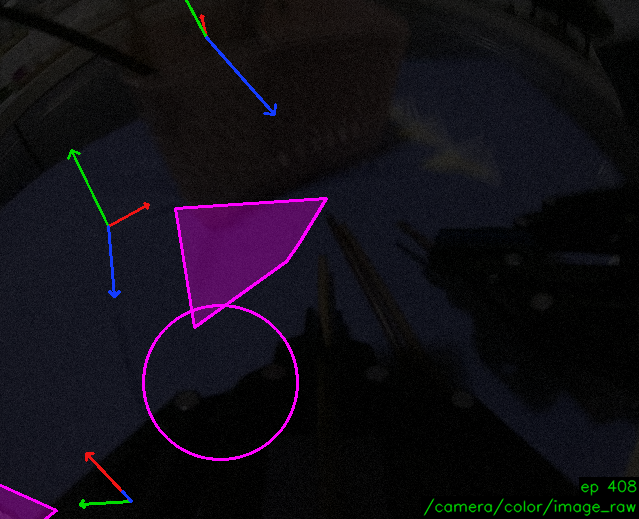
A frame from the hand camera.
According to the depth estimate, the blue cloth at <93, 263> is 150 millimetres from the camera.
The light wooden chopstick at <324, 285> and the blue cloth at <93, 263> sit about 164 millimetres from each other.
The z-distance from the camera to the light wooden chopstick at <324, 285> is 141 millimetres.
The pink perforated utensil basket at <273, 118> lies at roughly 128 millimetres from the camera.
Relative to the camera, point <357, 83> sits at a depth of 138 millimetres.
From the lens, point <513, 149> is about 225 millimetres away.
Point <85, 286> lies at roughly 141 millimetres from the camera.
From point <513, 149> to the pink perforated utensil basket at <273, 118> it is 253 millimetres.
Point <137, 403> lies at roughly 113 millimetres from the camera.
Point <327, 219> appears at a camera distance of 170 millimetres.
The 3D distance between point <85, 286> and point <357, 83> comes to 221 millimetres.
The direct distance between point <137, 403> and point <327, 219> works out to 158 millimetres.
